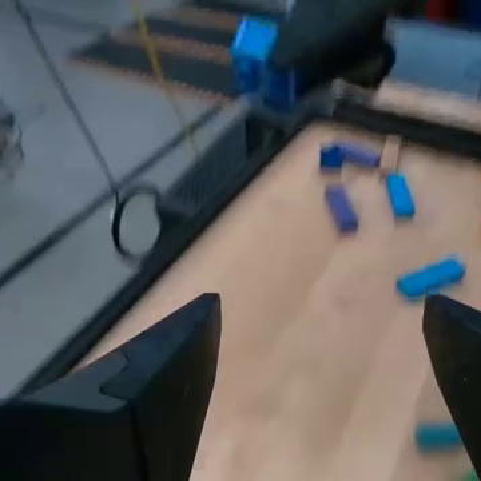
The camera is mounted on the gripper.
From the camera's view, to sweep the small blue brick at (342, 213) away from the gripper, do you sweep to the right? yes
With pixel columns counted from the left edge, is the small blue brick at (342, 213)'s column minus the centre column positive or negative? positive
